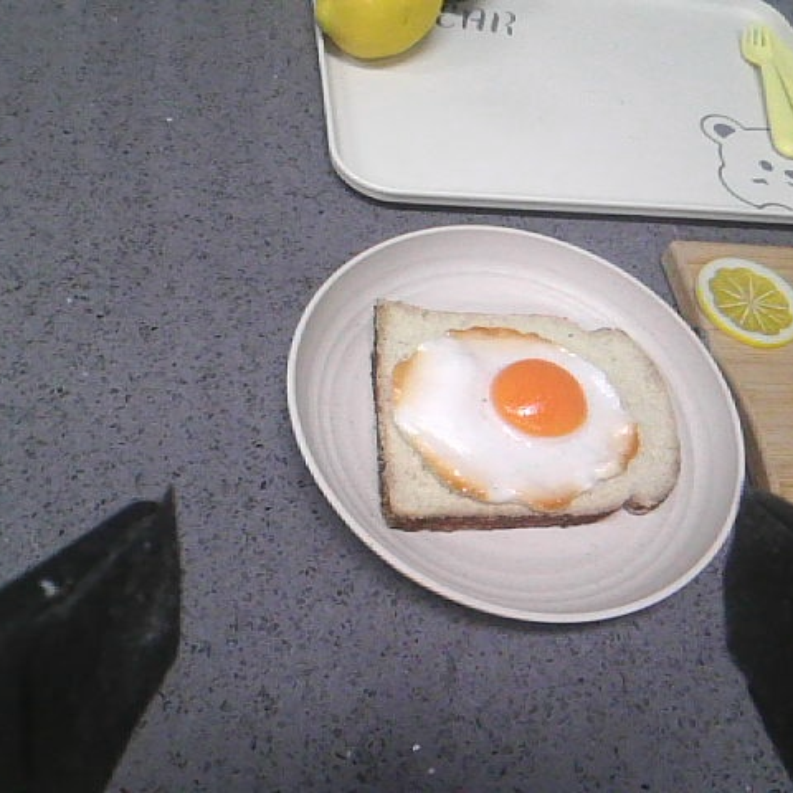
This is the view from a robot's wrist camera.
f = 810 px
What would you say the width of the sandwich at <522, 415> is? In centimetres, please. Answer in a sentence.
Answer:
The span of the sandwich at <522, 415> from edge to edge is 13.5 cm.
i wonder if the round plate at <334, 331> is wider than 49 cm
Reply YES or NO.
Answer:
NO
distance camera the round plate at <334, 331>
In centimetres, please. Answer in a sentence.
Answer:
The camera sees the round plate at <334, 331> at a depth of 35.8 cm.
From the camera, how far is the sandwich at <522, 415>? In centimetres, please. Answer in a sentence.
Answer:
Measured from the camera, the sandwich at <522, 415> is 33.6 cm away.
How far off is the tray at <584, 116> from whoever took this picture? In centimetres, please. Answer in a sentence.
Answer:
Looking through the camera, the tray at <584, 116> is about 52.4 cm away.
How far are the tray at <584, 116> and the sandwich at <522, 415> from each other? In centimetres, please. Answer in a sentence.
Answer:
The sandwich at <522, 415> lies at a distance from the tray at <584, 116> of about 26.6 cm.
